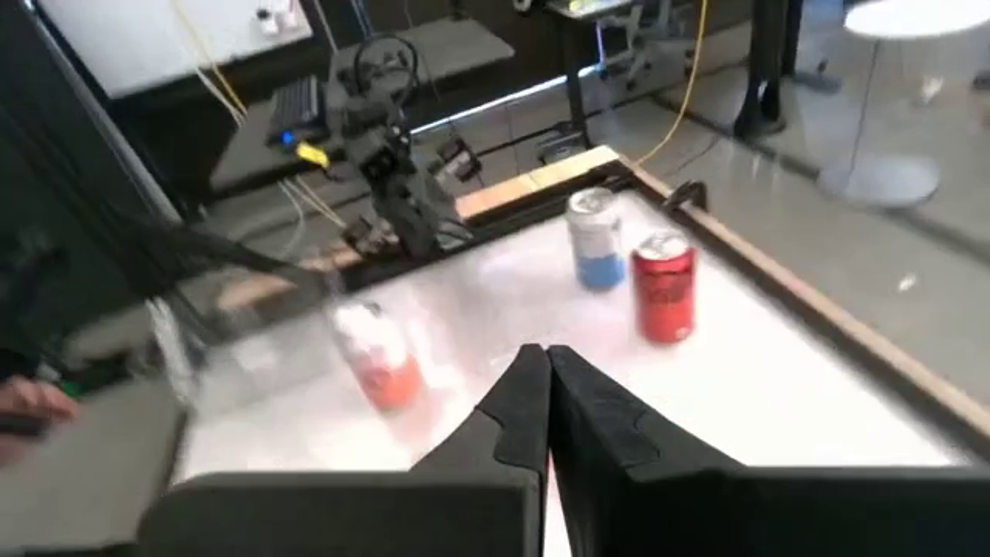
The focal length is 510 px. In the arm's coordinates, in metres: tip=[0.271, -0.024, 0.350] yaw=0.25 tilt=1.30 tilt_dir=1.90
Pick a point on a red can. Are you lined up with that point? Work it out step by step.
Red can: at (665, 256)
Where the gripper would land, going straight down: below the image
Gap right in the image ≈ 0.094 m
Gap up in the image ≈ 0.339 m
Image right, in the arm's axes = (cos(yaw), sin(yaw)) = (cos(0.25), sin(0.25)) = (0.969, 0.247)
Image up, in the arm's axes = (-sin(yaw), cos(yaw)) = (-0.247, 0.969)
Move = gap right × image right + gap up × image up = 0.094 × (0.969, 0.247) + 0.339 × (-0.247, 0.969) = (0.007, 0.352) m
New position = tip + move = (0.271, -0.024) + (0.007, 0.352) = (0.278, 0.328) m
Distance to move = √(0.007² + 0.352²) = 0.352 m
Lined up (within 0.02 m)? 0.352 ≥ 0.02, so no
